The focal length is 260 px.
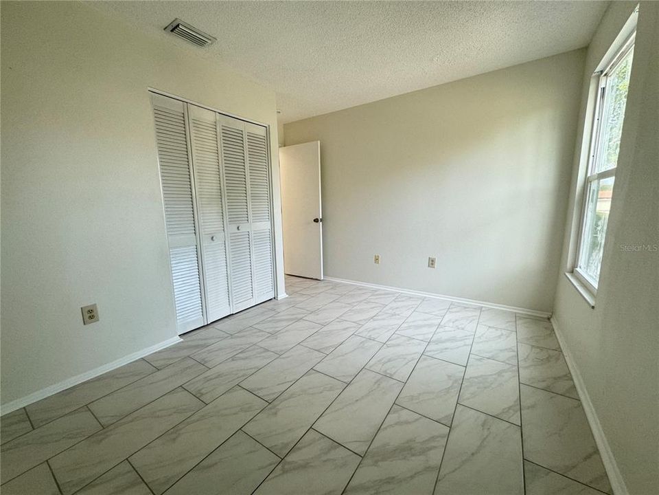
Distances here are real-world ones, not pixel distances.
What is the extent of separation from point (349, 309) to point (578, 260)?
202cm

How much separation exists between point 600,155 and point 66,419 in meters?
3.83

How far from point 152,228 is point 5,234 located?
2.33 feet

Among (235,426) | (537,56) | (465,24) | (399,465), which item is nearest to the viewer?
(399,465)

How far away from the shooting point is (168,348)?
6.89ft

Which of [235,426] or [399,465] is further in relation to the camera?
[235,426]

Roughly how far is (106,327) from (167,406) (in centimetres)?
78

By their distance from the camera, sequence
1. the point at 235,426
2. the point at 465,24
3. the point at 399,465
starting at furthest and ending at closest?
the point at 465,24, the point at 235,426, the point at 399,465

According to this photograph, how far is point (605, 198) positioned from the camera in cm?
173

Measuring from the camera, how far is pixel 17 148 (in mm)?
1401

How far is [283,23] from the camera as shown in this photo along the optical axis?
5.78 ft

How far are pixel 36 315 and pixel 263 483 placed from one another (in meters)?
1.62

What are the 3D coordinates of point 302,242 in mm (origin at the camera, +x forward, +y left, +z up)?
(3988, 419, 80)

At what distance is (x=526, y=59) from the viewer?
2.28 metres

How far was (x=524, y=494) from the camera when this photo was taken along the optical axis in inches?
39.6

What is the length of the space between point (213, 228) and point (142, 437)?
63.1 inches

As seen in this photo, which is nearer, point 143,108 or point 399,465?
point 399,465

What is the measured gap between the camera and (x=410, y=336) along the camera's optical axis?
2221mm

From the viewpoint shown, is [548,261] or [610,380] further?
[548,261]

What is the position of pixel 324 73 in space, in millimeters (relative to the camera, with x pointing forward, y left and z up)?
(2438, 49, 1643)

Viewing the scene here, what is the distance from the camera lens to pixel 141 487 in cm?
106

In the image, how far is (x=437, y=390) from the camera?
157 cm

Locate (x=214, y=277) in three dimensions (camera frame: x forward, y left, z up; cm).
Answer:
(248, 110, -29)
